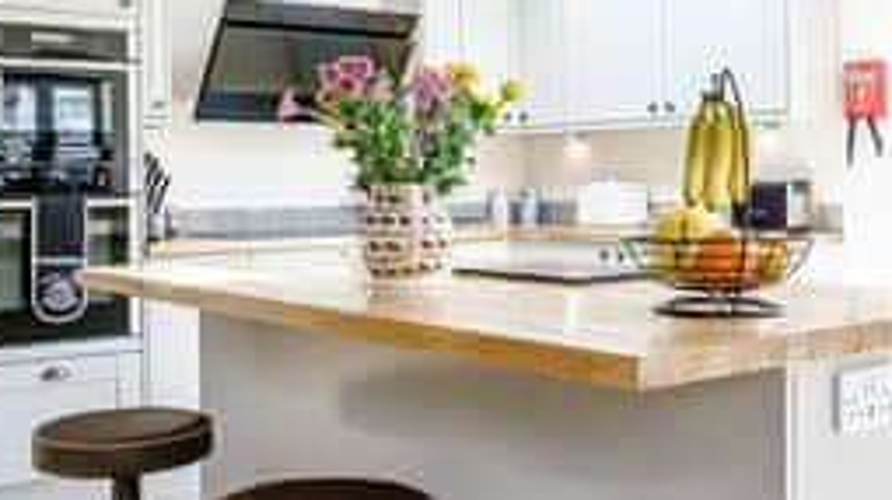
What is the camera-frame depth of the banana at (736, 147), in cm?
201.6
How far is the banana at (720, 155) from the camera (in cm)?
200.6
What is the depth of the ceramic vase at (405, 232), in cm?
263.7
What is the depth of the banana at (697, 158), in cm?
200.8
